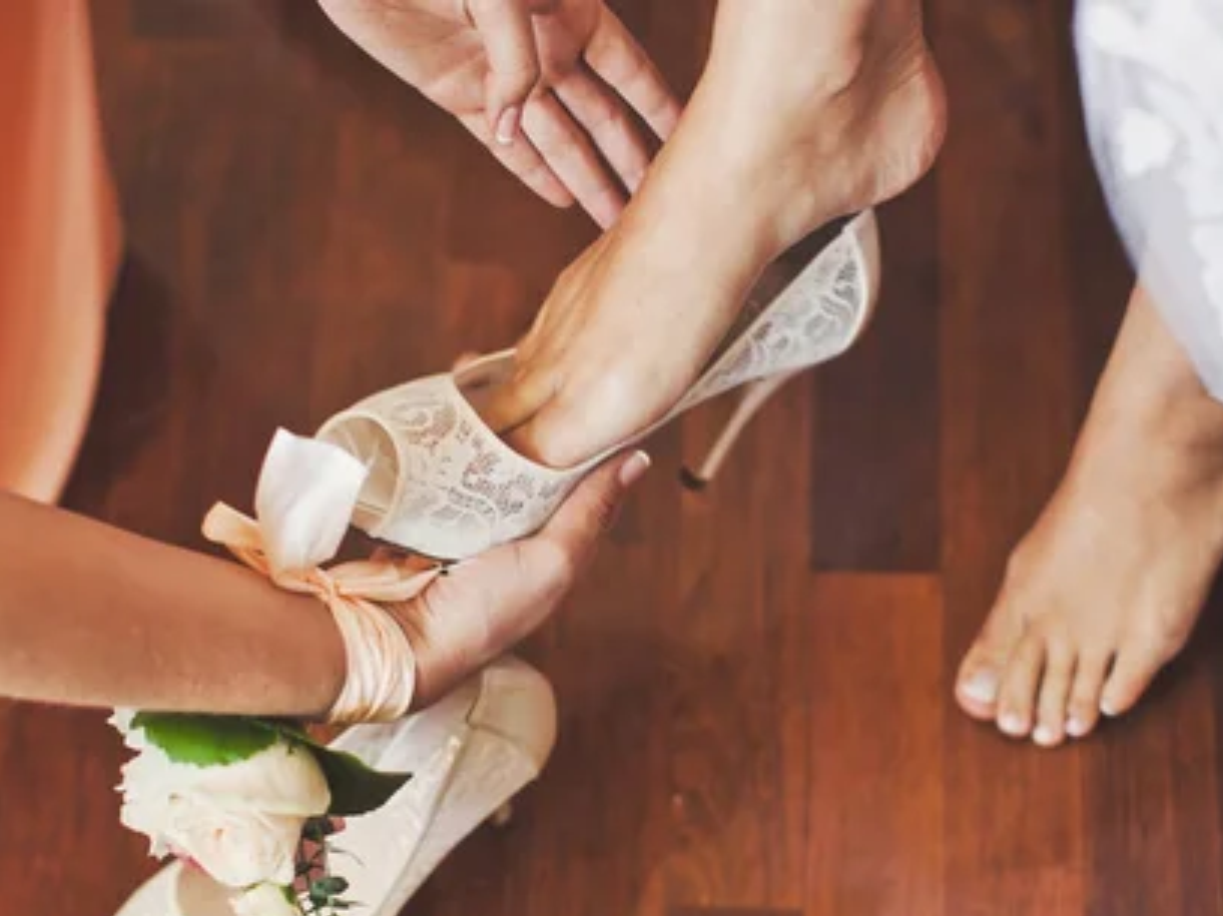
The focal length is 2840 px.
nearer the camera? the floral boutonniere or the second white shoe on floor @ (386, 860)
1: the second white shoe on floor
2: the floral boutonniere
2
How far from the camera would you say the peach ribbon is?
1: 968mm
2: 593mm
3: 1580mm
1
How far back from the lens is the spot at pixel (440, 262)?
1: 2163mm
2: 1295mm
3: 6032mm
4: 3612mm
2
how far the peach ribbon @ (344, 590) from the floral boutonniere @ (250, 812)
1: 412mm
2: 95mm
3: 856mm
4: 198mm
2
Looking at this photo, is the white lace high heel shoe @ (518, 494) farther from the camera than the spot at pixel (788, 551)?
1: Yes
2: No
2
